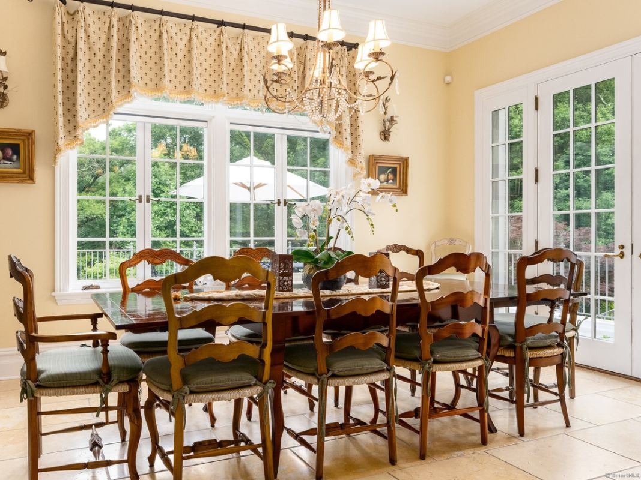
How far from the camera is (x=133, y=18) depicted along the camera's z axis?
4214mm

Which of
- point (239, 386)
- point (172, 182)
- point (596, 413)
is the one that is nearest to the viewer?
point (239, 386)

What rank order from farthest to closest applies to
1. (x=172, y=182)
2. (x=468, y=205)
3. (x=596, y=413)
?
(x=468, y=205) → (x=172, y=182) → (x=596, y=413)

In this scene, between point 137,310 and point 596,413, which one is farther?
point 596,413

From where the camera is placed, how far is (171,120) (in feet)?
15.2

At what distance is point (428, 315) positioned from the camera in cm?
289

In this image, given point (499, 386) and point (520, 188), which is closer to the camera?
point (499, 386)

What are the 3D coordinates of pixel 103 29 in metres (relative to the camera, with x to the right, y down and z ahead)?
(-1.70, -1.65, 4.14)

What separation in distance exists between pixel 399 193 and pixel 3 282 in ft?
11.9

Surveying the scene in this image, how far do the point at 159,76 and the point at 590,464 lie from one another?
3.92 m

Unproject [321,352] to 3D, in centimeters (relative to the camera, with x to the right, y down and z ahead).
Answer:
(0, 50, 237)

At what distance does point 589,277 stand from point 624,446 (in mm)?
1794

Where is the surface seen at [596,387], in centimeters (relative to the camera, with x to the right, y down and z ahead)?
(192, 103, 376)

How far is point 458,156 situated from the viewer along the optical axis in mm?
5654

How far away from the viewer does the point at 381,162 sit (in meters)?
5.37

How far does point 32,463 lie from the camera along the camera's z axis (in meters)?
2.16

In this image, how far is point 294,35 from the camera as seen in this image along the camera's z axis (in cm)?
484

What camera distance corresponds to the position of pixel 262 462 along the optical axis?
8.14 ft

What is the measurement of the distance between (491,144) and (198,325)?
396 centimetres

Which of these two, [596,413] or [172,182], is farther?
[172,182]

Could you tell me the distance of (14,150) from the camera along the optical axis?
396 centimetres

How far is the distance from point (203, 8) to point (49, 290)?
2.67m

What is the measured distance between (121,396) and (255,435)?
2.45ft
